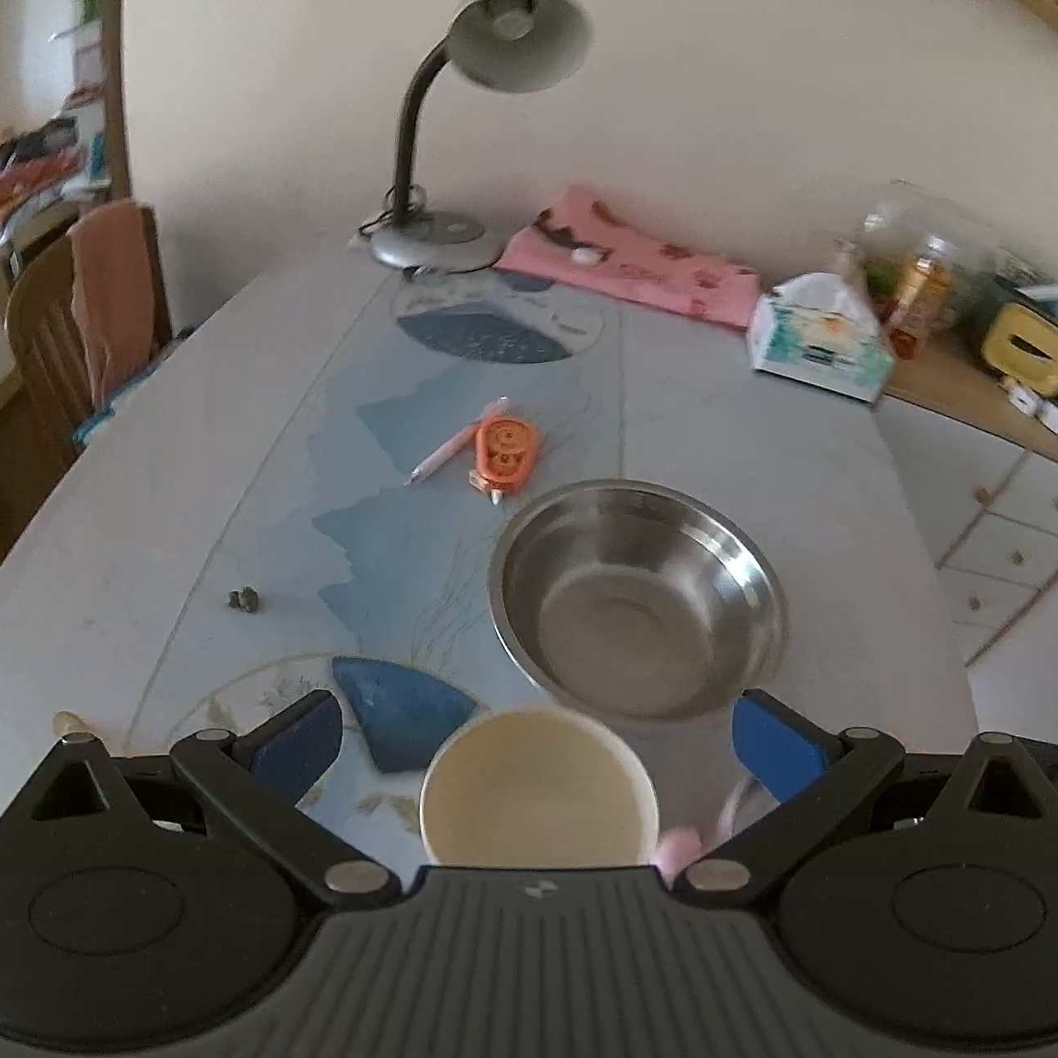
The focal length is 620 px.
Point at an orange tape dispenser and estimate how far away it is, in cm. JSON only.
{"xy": [504, 453], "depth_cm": 49.7}
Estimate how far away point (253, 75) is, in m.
0.715
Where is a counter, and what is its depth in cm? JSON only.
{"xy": [751, 460], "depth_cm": 56.4}
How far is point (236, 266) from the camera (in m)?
0.999
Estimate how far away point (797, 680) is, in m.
0.408
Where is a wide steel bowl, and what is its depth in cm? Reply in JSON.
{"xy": [638, 596], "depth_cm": 43.3}
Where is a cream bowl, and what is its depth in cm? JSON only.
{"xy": [540, 790], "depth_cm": 31.4}
